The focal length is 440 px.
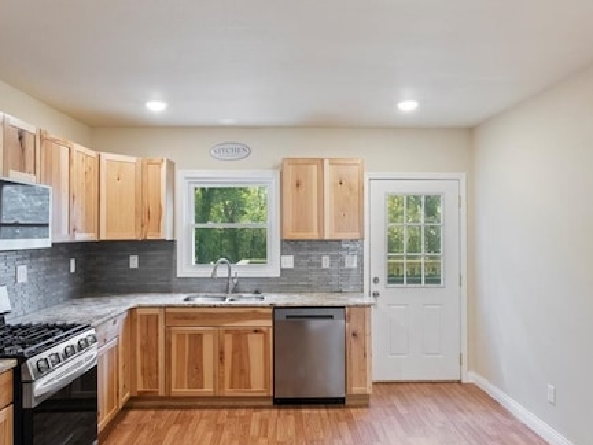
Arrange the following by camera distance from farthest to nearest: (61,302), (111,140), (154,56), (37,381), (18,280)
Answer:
1. (111,140)
2. (61,302)
3. (18,280)
4. (154,56)
5. (37,381)

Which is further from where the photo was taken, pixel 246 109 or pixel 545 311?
pixel 246 109

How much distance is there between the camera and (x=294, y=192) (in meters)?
4.04

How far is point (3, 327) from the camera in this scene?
103 inches

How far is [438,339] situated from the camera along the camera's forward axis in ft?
14.0

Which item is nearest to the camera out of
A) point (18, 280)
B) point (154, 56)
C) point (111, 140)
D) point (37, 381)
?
point (37, 381)

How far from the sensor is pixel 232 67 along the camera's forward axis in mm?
2771

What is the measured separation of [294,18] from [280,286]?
2654 millimetres

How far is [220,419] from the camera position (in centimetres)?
341

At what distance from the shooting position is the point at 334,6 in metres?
2.04

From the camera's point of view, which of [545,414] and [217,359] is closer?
[545,414]

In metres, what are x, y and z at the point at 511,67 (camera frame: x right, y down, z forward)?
(1.33, -0.95, 2.80)

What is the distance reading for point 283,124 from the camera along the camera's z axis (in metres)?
4.21

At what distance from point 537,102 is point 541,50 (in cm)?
85

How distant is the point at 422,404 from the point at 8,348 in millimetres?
3081

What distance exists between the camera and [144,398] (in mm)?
3627

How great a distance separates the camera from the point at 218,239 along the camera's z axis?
4.34m

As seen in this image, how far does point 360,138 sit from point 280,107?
1.06 metres

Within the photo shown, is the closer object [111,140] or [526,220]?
[526,220]

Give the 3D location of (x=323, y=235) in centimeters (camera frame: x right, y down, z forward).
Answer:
(24, 12, 404)

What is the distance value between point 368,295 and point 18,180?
302 cm

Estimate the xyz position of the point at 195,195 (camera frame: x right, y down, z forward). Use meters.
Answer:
(-0.99, -0.25, 4.34)

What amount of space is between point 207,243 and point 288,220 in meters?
0.88
